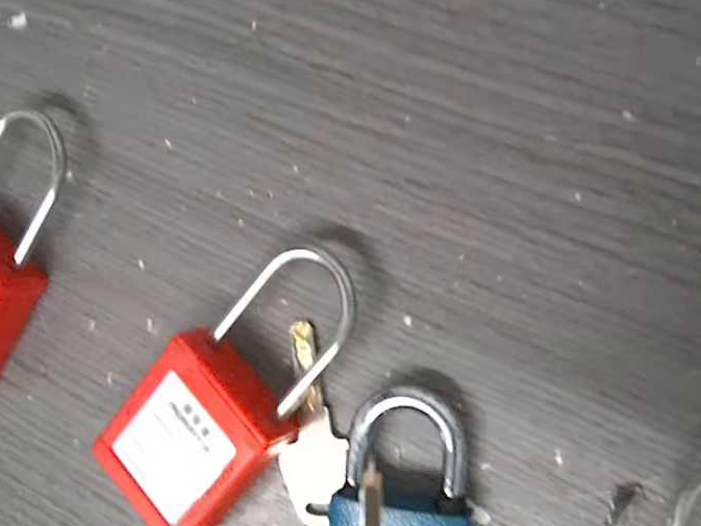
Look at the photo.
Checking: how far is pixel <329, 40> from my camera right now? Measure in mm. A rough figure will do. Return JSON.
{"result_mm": 193}
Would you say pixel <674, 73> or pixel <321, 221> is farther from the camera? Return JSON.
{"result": "pixel <321, 221>"}
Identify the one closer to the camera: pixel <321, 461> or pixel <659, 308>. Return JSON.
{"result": "pixel <659, 308>"}
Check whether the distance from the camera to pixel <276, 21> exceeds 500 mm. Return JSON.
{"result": false}
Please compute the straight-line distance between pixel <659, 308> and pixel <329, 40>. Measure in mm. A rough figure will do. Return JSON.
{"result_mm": 105}
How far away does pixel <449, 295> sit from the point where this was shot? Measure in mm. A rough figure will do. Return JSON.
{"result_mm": 179}
